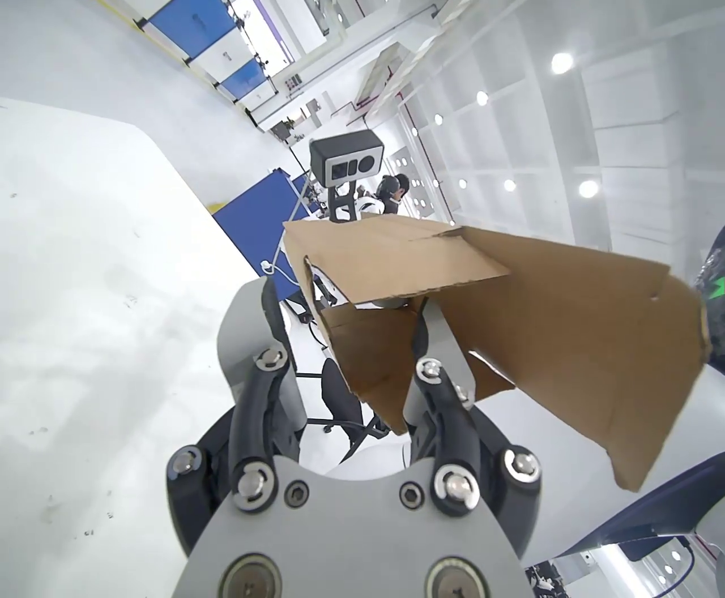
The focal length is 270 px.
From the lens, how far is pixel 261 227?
60.03 inches

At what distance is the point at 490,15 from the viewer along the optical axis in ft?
15.300

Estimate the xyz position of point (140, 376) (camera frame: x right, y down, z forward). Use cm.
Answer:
(-25.0, 8.2, 30.9)

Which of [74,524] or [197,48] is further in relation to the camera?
[197,48]

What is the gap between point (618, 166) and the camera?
4282 millimetres

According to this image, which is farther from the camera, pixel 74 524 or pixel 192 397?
pixel 192 397

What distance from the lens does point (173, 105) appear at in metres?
2.665

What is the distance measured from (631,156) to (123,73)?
6791 mm

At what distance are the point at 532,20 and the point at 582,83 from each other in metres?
1.444

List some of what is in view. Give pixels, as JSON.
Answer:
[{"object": "carton", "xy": [567, 340]}]

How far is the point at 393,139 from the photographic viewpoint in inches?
295.04

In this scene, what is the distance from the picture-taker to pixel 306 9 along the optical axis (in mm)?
5457

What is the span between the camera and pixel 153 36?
10.197ft

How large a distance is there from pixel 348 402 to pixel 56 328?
155.1 centimetres

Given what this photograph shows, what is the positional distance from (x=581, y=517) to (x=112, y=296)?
618mm

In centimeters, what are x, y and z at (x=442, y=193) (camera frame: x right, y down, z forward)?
(270.0, -337.4, 807.8)

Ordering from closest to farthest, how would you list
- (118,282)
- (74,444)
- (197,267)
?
(74,444)
(118,282)
(197,267)

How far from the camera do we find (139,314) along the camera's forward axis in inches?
13.80
